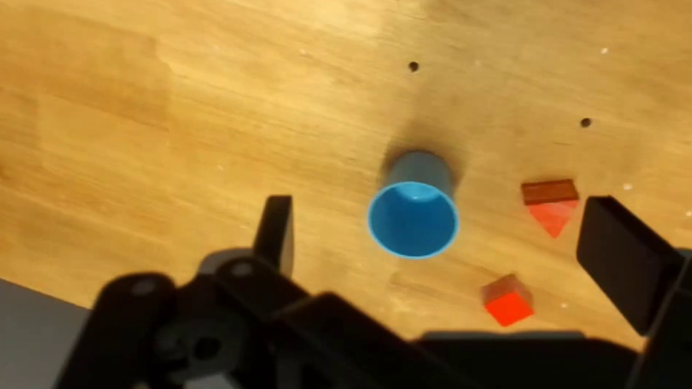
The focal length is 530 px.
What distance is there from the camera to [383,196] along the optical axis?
0.51 m

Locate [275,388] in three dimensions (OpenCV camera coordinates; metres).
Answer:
(-0.013, 0.036, 0.101)

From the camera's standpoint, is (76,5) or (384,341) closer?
(384,341)

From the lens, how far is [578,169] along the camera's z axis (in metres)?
0.50

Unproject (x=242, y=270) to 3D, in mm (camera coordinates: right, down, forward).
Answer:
(-22, 16, 112)

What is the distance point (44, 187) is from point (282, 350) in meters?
0.66

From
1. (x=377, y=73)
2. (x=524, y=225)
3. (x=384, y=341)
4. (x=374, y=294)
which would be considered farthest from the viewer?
(x=374, y=294)

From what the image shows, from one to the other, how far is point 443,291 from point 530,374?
52.4 cm

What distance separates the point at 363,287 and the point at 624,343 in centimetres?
28.8

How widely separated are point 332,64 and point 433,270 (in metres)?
0.25

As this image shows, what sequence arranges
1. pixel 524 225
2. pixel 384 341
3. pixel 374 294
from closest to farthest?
1. pixel 384 341
2. pixel 524 225
3. pixel 374 294

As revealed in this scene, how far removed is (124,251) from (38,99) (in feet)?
0.68

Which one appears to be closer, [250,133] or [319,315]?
[319,315]

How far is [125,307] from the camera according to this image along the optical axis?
10.0 centimetres

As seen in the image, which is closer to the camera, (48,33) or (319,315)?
(319,315)

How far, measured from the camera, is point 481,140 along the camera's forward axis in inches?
19.82

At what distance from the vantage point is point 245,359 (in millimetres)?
117

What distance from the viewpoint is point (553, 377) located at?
8.7 cm

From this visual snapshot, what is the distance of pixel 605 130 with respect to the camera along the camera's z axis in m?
0.47

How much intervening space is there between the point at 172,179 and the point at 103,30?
0.17 metres

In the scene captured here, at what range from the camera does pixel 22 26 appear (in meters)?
0.55

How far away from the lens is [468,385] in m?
0.07

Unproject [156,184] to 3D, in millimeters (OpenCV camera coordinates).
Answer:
(-216, -12, 611)
